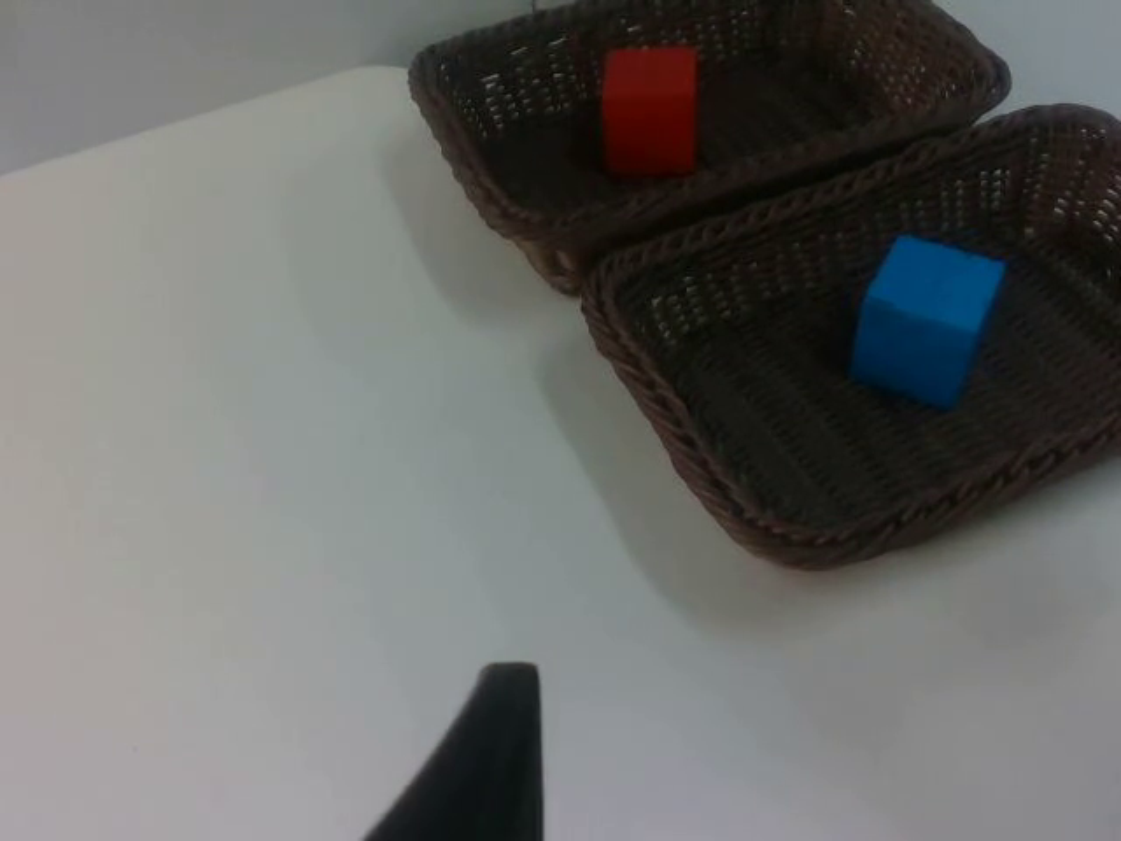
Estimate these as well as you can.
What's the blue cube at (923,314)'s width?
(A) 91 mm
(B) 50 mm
B
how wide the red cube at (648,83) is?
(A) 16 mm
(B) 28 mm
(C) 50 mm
C
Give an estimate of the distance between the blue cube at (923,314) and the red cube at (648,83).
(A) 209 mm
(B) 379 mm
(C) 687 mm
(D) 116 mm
A
